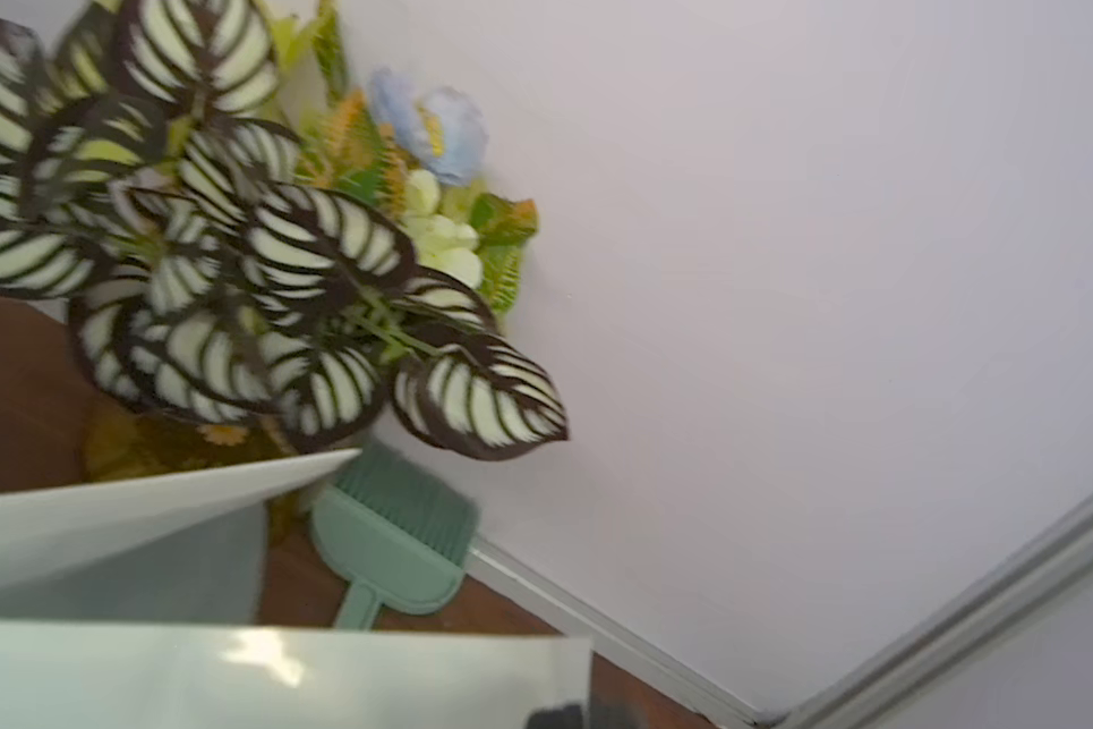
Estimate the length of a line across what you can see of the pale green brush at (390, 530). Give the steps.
Physical size ≈ 12.2 cm
Edge pixels: (317, 548), (477, 510)
Size in the image = √((477 − 317)² + (548 − 510)²) = 164 px
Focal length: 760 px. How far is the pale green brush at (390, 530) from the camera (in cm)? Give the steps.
Distance from the camera = focal length × physical size ÷ size in the image = 760 × 12.2 ÷ 164 = 56.5 cm
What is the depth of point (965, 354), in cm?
50.0
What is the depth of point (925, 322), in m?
0.493
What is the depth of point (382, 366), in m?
0.314
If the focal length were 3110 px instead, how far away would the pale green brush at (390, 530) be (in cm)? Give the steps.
Distance from the camera = focal length × physical size ÷ size in the image = 3110 × 12.2 ÷ 164 = 231.4 cm
